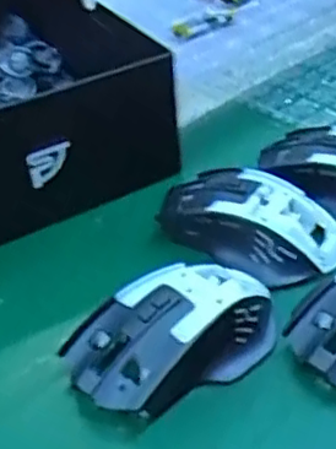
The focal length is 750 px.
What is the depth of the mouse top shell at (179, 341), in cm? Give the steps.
Opposite edges: (71, 384), (269, 290)
Physical size ≈ 11.1 cm
Size in pixels = sqrt((269 - 71)^2 + (384 - 290)^2) = 219 px
Distance = focal length * physical size / size in pixels = 750 * 11.1 / 219 = 38.0 cm
